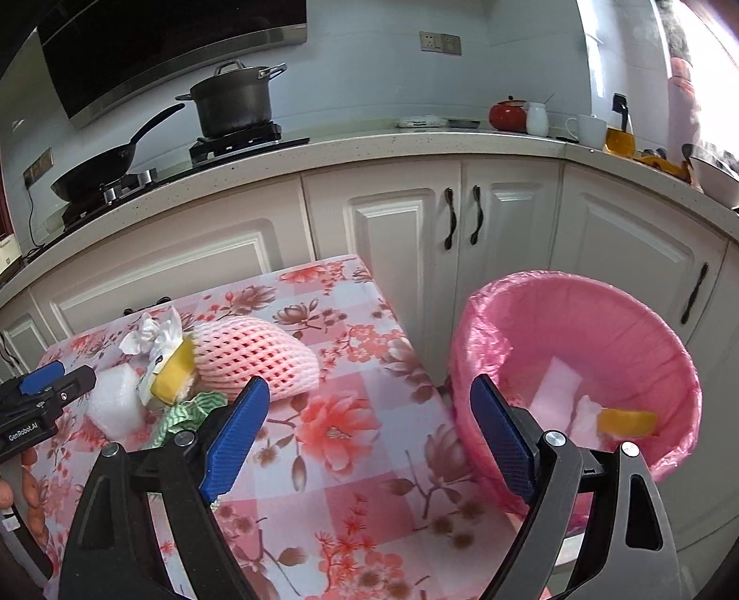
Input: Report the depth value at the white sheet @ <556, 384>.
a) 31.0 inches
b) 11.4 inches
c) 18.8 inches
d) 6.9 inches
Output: b
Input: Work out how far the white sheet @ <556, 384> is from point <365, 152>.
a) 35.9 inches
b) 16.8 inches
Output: b
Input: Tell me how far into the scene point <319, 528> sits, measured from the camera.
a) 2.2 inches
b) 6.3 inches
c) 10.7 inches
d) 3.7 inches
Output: b
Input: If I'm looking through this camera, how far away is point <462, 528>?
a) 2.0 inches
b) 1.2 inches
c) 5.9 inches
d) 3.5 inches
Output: c
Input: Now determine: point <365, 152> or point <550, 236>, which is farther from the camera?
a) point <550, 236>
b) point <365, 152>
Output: a
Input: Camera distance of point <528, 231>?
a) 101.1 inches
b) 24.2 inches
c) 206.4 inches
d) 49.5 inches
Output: b
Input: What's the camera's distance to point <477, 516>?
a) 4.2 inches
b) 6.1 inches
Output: b
